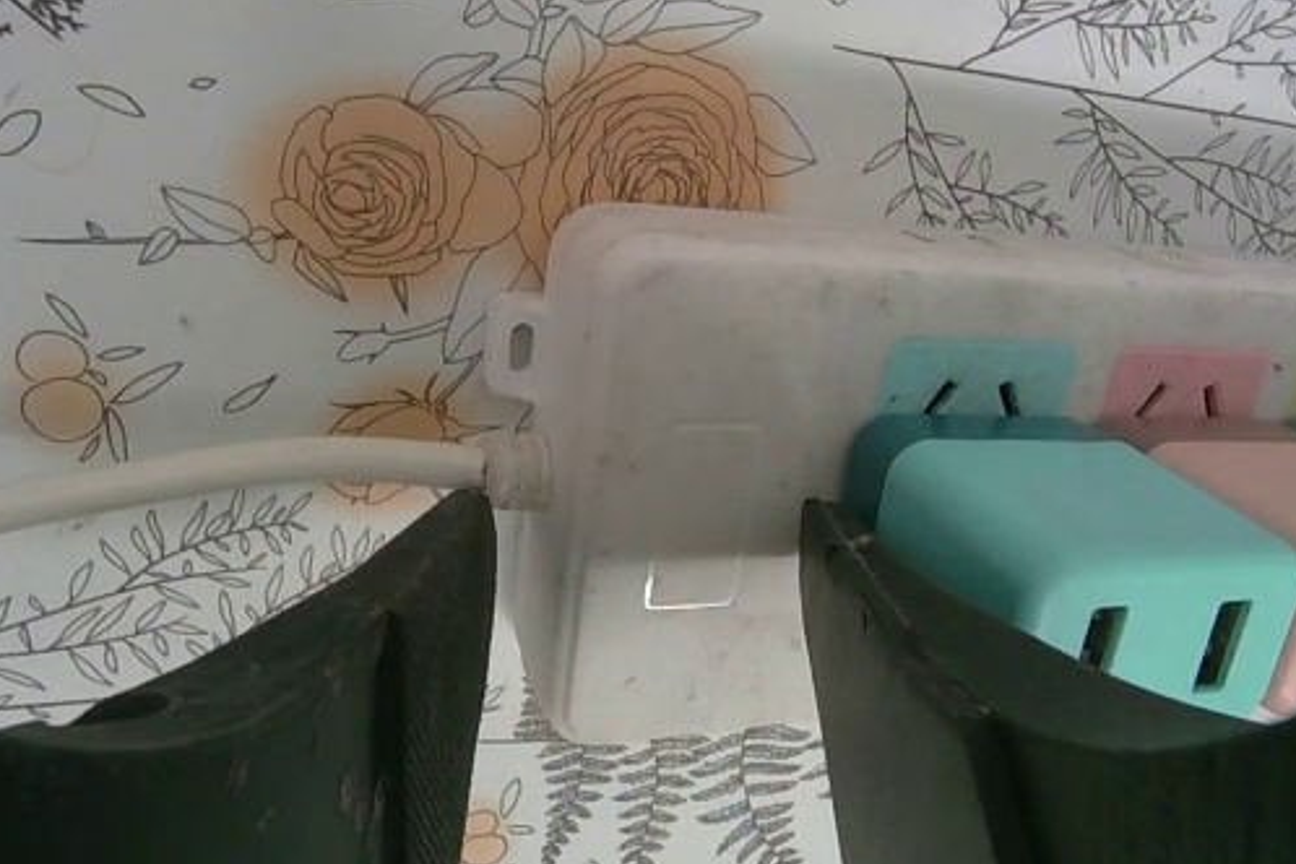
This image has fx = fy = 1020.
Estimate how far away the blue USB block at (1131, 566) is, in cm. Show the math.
True size ≈ 5.0 cm
Opposite edges: (904, 452), (1283, 642)
Apparent size = sqrt((1283 - 904)^2 + (642 - 452)^2) = 424 px
Distance = focal length * true size / apparent size = 1020 * 5.0 / 424 = 12.0 cm
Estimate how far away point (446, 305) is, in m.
0.154
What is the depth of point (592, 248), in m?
0.129
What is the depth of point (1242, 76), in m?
0.189
